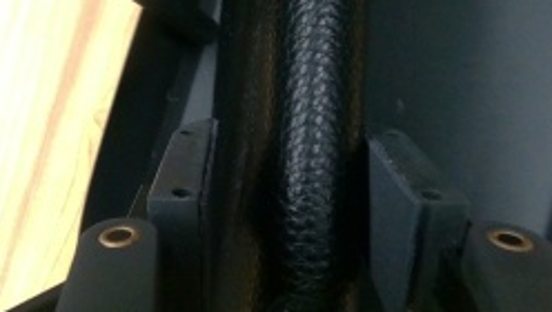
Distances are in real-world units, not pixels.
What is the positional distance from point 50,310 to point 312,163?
51 millimetres

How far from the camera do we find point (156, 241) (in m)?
0.071

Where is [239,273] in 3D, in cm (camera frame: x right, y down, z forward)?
(-0.7, 2.3, 9.5)

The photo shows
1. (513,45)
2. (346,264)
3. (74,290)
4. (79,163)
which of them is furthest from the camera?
(79,163)

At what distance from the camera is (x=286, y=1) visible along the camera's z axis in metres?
0.099

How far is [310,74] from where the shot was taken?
9.5cm

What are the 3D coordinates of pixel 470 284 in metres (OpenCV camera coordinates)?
(0.026, 0.017, 0.069)

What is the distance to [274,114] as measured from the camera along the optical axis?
0.096 meters

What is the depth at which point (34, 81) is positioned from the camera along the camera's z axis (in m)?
0.248

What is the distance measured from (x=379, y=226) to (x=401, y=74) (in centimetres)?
9.0

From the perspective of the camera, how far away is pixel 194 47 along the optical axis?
0.645 feet

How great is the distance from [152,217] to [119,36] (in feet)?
0.575

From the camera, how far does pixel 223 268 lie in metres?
0.096

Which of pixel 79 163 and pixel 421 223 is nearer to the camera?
pixel 421 223

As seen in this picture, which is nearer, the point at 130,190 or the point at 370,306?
the point at 370,306

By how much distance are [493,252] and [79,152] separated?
0.201m

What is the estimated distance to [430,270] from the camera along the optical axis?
79 millimetres

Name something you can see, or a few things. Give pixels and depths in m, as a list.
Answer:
- black textured bar (310, 90): 0.095 m
